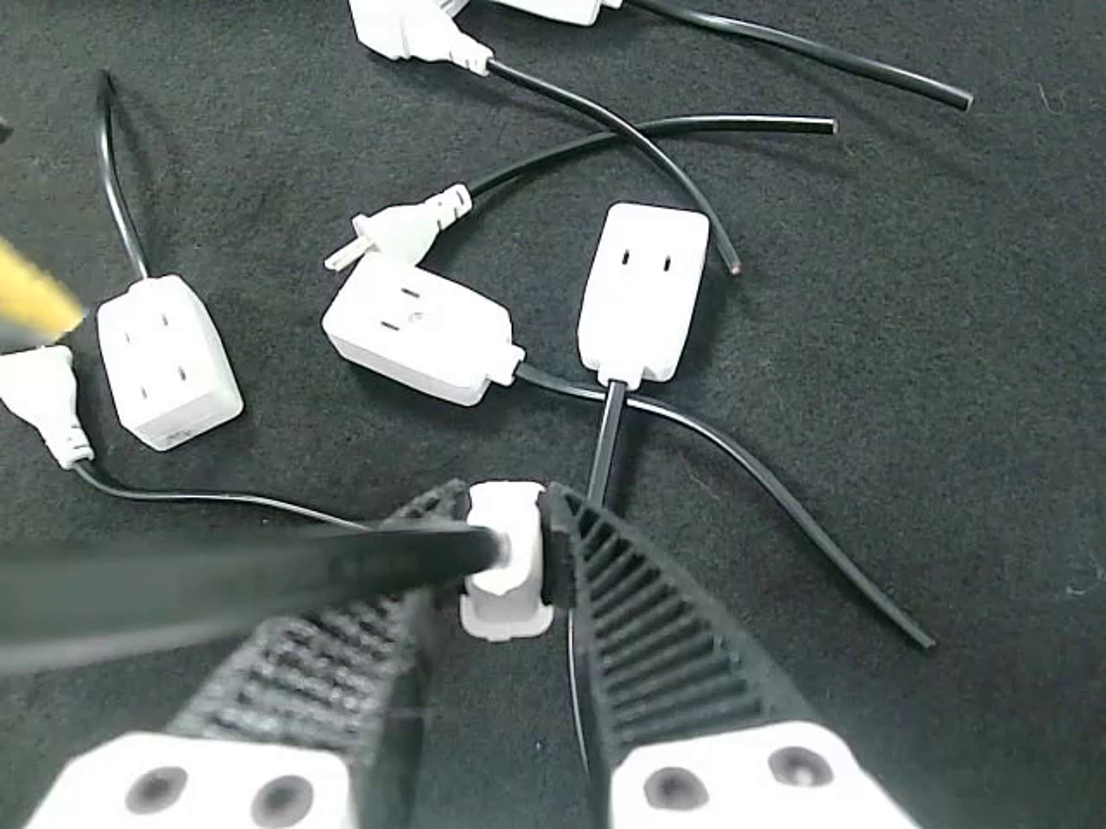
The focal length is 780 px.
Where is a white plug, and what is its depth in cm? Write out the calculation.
Location: (510, 570)
Opposite edges: (496, 483), (509, 640)
Size in pixels = sqrt((509 - 496)**2 + (640 - 483)**2) = 158 px
Real size ~ 2.6 cm
Depth = focal length * real size / size in pixels = 780 * 2.6 / 158 = 12.8 cm
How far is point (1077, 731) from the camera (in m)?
0.174
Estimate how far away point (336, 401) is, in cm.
23.5
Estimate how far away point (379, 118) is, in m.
0.281
